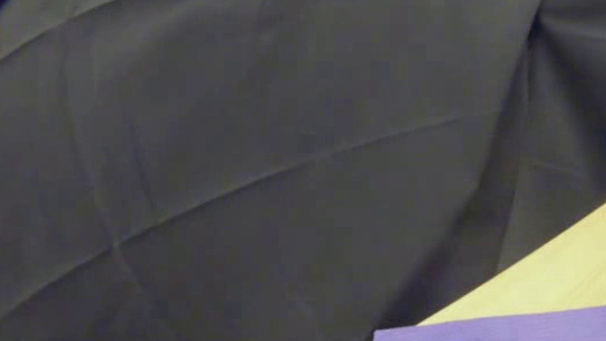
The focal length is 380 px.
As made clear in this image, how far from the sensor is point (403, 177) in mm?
712

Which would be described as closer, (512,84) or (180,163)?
(180,163)

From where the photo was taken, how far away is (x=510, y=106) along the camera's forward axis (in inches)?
30.11

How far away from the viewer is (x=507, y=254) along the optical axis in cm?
95.0

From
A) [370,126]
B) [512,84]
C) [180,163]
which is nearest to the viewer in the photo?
[180,163]

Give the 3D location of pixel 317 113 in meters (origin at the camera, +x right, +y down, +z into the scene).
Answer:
(0.019, -0.108, 0.625)

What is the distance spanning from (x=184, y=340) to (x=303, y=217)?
0.35 m

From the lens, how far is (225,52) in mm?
556

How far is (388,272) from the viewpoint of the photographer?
756 mm

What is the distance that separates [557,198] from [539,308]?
2.540 ft

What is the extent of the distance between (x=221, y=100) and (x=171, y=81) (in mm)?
96

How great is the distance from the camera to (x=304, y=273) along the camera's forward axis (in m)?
0.69

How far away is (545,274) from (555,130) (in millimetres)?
712

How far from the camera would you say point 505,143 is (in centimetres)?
78.7

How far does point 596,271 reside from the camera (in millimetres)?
179

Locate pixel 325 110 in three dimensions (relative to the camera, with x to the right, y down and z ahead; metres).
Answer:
(0.033, -0.116, 0.629)

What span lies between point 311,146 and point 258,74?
0.17 m

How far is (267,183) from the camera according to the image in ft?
2.05

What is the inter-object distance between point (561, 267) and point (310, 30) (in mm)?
548

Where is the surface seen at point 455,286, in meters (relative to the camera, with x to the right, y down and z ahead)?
(0.384, 0.339, 0.842)

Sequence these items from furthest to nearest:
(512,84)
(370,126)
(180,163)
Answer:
(512,84), (370,126), (180,163)

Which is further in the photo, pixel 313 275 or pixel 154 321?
pixel 313 275
